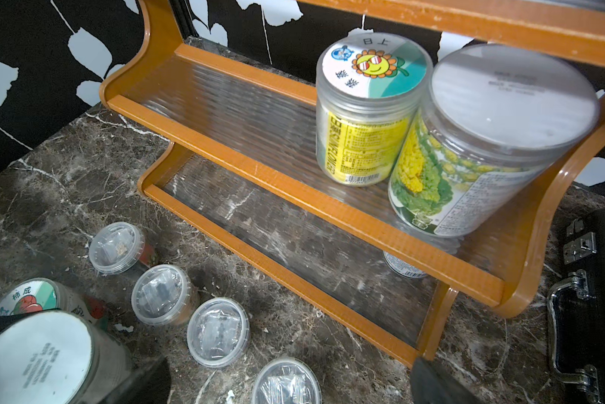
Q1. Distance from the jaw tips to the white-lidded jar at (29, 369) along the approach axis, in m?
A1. 0.07 m.

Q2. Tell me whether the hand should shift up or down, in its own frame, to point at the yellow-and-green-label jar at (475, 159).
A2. Up.

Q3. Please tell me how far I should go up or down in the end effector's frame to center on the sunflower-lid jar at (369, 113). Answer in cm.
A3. Up 8 cm.

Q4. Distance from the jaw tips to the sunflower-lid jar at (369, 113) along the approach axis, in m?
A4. 0.13 m.

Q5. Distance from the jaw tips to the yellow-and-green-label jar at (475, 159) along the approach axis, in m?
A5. 0.08 m.

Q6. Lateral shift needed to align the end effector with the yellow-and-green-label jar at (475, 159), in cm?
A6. Right 11 cm.

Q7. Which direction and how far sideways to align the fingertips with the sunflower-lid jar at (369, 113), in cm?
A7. Right 6 cm.

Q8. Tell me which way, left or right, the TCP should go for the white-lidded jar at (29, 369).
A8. Left.

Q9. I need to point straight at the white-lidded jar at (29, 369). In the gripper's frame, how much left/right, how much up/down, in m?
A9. Left 0.21 m, then down 0.09 m.

